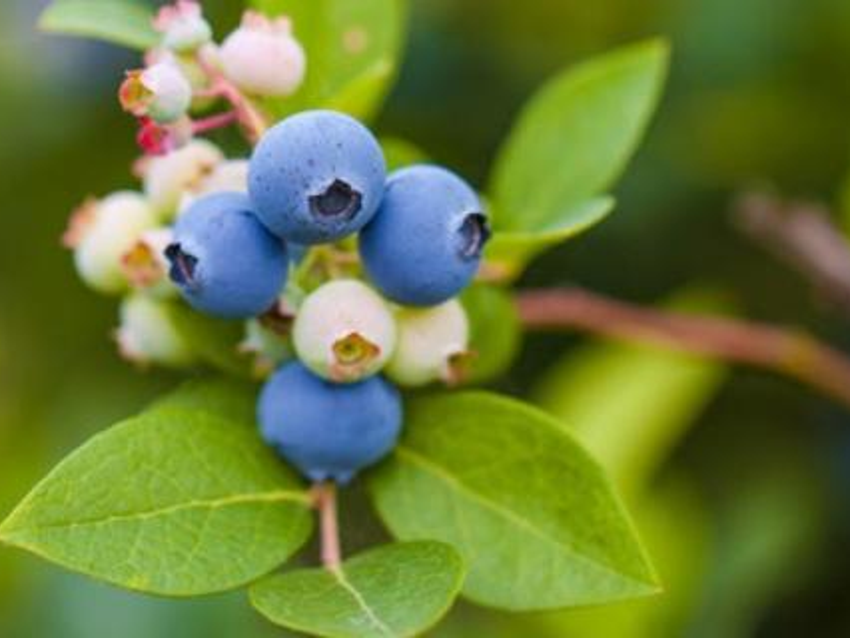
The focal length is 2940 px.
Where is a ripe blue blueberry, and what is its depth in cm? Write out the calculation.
Position in the image: (328, 421)
Endpoints: (260, 411), (398, 433)
Apparent size = √((398 - 260)² + (433 - 411)²) = 140 px
True size ≈ 1.4 cm
Depth = focal length · true size / apparent size = 2940 · 1.4 / 140 = 29.4 cm
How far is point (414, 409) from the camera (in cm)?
30.7
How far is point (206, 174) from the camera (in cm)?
29.8
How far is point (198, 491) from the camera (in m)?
0.290
